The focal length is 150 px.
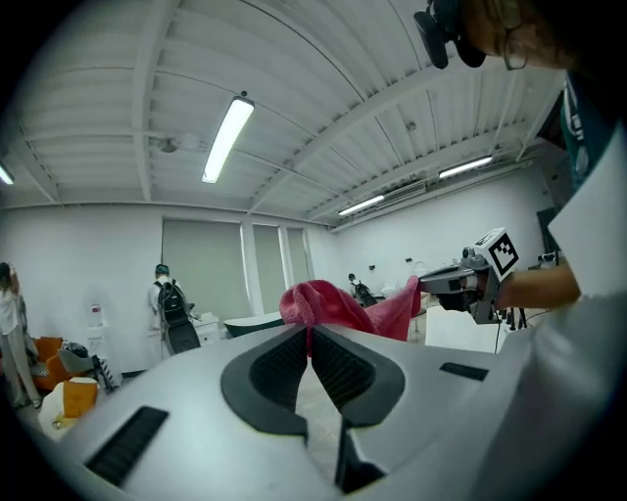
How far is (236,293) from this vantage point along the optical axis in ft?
9.366

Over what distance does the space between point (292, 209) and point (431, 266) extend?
13.915ft

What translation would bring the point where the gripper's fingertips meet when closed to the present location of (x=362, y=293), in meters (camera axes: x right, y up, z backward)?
(1.340, -1.077, -3.566)

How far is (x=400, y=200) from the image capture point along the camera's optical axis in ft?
11.745

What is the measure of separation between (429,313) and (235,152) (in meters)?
2.947

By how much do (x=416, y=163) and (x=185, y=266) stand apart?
482.0cm

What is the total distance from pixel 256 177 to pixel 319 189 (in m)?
1.418

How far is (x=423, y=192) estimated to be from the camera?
3263mm

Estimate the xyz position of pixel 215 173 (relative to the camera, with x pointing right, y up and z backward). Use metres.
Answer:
(-1.185, 0.943, -1.517)

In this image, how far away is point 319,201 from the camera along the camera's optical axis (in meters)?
3.738

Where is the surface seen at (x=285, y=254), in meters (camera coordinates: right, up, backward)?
(-0.682, -0.130, -3.870)

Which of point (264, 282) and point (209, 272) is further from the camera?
point (264, 282)

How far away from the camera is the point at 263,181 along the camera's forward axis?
2475mm

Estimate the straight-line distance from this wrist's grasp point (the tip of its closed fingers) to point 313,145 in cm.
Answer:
216.8

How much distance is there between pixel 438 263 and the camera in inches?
132.54

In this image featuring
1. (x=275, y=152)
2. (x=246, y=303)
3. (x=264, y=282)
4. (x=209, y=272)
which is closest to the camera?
(x=275, y=152)

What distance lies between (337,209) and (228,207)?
303.8 cm

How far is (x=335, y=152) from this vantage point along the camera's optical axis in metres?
2.052

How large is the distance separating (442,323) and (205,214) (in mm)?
4000

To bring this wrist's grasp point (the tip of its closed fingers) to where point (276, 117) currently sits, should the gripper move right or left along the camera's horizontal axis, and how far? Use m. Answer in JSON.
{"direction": "left", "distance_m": 0.394}

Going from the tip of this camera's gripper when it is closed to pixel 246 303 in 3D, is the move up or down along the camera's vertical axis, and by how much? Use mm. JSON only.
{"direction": "down", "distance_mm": 1117}

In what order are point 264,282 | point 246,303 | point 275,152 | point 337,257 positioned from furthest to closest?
point 337,257, point 264,282, point 246,303, point 275,152

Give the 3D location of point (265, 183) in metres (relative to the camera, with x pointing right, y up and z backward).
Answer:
(-0.841, 1.239, -2.551)

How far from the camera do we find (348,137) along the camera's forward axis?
1768 millimetres

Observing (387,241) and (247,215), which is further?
(387,241)

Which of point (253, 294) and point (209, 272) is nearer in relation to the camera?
point (209, 272)

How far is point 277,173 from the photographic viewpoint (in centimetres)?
230.0
